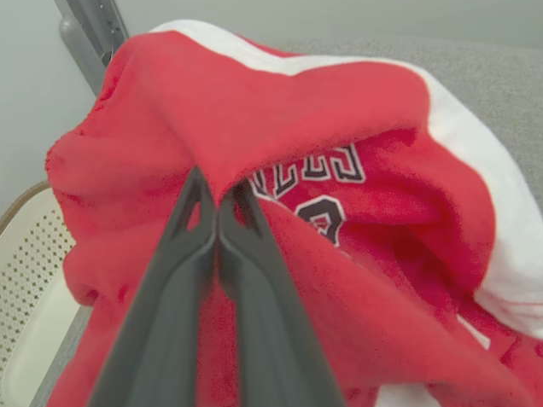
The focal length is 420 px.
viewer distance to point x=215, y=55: 5.7 inches
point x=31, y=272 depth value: 20.9 inches
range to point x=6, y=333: 19.8 inches
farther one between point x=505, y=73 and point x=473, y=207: point x=505, y=73
